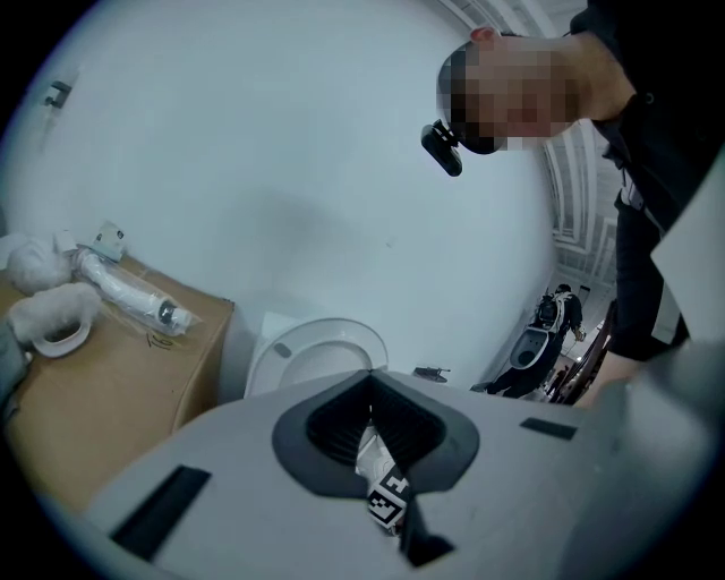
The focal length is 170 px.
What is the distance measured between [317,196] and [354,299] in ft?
1.164

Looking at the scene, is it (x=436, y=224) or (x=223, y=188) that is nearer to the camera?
(x=223, y=188)

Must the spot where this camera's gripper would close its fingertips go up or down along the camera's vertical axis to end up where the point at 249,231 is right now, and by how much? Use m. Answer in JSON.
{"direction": "up", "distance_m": 0.205}

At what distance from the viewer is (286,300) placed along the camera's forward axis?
19.78 inches

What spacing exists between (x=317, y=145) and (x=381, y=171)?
0.704ft

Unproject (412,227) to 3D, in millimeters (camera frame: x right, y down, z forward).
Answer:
(180, -226, 612)

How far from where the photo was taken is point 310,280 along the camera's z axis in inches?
20.39

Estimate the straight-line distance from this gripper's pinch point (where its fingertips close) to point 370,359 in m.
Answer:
0.337

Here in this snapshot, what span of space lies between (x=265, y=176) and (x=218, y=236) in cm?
20.7

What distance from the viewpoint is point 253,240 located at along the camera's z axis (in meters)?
0.415

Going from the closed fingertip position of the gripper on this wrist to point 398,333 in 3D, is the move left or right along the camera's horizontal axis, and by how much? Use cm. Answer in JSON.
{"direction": "right", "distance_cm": 14.2}

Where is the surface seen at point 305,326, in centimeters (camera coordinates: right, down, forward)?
(-11.8, 7.9, 32.4)

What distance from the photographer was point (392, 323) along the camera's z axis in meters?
0.716

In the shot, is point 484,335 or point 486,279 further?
point 484,335

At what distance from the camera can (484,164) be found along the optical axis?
0.670 metres

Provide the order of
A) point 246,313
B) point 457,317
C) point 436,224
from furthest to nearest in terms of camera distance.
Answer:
point 457,317 > point 436,224 > point 246,313

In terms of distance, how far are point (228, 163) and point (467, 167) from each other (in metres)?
0.925

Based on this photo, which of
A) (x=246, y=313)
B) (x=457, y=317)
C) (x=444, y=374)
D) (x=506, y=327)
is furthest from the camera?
(x=506, y=327)

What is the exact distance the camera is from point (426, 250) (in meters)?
0.672

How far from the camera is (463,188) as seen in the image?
65.9 cm

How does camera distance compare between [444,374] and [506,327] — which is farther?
[506,327]

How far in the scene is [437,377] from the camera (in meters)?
0.959

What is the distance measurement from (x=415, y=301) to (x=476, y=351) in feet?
3.169

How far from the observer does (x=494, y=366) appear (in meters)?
1.647

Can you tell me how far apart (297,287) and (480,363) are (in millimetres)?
1719

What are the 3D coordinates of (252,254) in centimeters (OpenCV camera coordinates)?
(-31.6, -9.2, 42.4)

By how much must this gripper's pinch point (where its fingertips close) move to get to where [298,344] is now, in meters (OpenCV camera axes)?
(-0.142, 0.064, 0.213)
